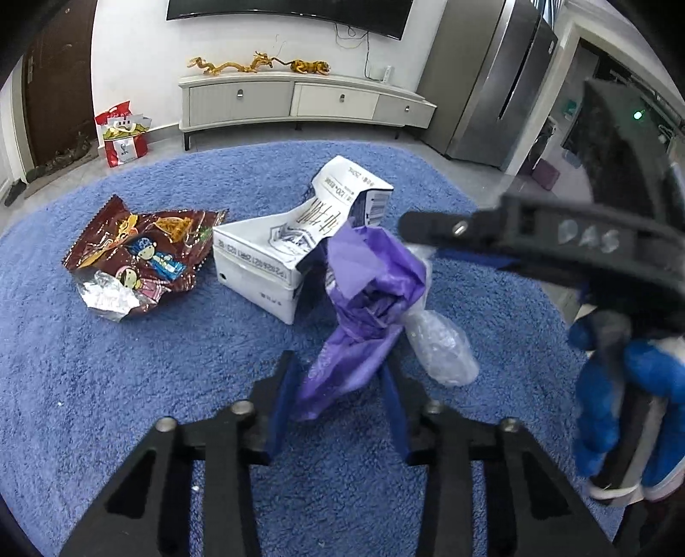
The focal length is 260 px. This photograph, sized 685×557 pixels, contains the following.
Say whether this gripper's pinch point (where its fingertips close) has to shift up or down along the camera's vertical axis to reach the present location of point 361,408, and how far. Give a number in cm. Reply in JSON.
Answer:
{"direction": "down", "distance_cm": 2.3}

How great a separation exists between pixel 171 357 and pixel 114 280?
0.06 meters

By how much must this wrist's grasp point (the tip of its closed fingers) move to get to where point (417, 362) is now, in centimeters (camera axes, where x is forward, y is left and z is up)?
(0.6, -4.4, -0.6)

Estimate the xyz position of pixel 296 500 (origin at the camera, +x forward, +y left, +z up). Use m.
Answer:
(0.085, 0.018, -0.090)

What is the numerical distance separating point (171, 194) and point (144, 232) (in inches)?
2.72

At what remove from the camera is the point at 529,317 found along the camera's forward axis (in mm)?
180

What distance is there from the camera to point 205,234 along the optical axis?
152 mm

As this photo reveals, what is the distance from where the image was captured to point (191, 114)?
3.207 ft

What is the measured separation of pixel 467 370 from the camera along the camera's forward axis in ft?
0.38

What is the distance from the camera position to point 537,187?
8.056 feet

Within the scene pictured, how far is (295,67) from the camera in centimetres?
114.7

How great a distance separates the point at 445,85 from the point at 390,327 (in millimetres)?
2264

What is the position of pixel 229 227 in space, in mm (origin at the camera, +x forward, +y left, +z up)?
(120, 54, 30)

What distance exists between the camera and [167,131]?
1.15 meters

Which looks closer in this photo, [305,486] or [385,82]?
[305,486]

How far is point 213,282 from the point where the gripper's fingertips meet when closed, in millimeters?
83

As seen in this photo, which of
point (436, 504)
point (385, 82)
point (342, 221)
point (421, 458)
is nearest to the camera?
point (436, 504)

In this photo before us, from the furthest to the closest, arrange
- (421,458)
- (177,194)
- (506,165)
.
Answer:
(506,165), (177,194), (421,458)

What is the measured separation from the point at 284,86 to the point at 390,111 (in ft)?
2.65

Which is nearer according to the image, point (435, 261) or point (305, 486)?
point (305, 486)

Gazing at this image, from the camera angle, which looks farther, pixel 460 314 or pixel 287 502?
pixel 460 314

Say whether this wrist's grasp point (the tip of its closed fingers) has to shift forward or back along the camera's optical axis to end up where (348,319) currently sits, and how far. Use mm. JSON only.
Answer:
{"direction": "back", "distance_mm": 20}

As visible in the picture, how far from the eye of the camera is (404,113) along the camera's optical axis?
159.7cm

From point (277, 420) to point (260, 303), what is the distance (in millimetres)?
71

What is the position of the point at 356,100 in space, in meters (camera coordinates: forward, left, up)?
(1.373, -0.116, 1.212)

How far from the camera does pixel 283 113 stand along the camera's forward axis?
4.133 feet

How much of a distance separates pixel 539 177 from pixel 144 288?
4124mm
